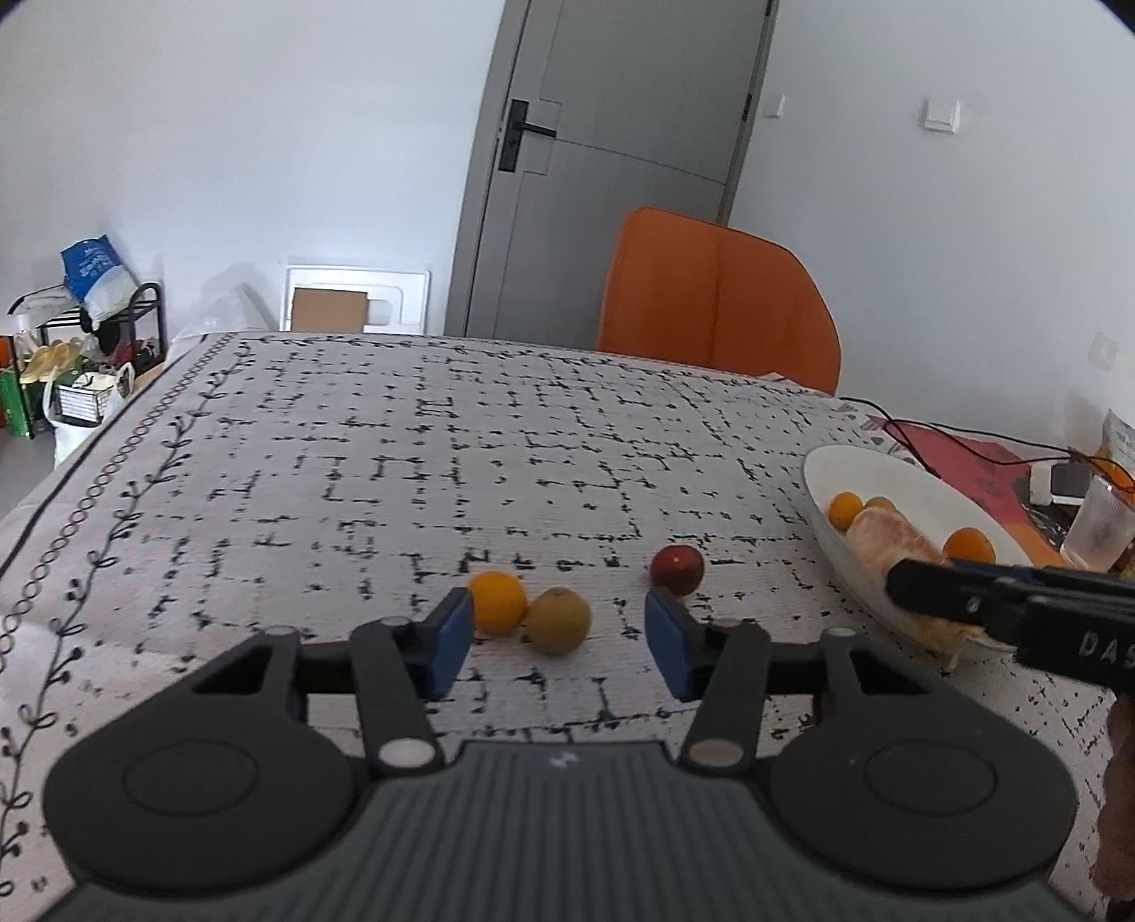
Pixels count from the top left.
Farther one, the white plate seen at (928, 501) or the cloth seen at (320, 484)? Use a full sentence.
Ranking the white plate seen at (928, 501) and the cloth seen at (320, 484) by depth, the farther comes out as the white plate.
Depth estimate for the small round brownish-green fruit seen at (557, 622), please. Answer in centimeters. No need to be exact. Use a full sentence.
Along the camera's viewing axis, the small round brownish-green fruit seen at (557, 622) is 19 centimeters out.
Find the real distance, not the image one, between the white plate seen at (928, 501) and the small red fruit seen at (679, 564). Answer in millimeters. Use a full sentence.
The estimated distance from the small red fruit seen at (679, 564) to the white plate seen at (928, 501) is 254 millimeters.
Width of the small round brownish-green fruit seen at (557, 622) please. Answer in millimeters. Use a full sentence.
A grasp on the small round brownish-green fruit seen at (557, 622) requires a jaw opening of about 26 millimeters.
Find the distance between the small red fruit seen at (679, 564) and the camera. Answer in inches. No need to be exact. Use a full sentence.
The depth of the small red fruit seen at (679, 564) is 9 inches.
